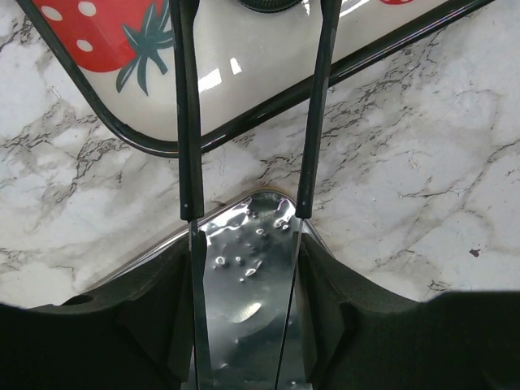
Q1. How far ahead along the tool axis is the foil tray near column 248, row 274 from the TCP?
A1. 0.018 m.

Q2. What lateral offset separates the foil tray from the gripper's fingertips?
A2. Left 0.003 m.

